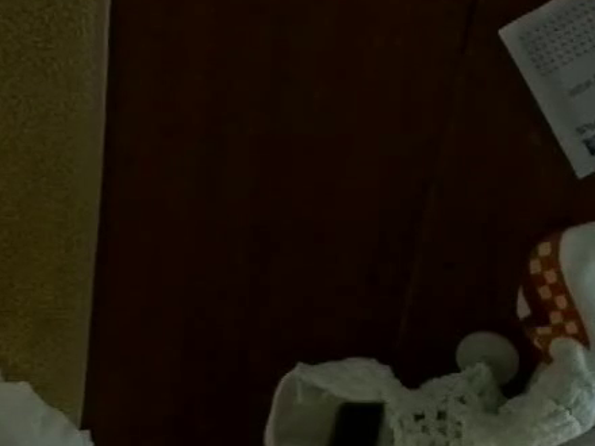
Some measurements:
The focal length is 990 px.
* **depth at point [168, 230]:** 52.4 cm.
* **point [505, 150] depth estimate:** 46.6 cm.
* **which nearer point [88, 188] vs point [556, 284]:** Point [556, 284].
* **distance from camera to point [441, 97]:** 46.4 cm.
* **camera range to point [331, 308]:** 52.0 cm.
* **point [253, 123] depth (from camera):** 49.1 cm.
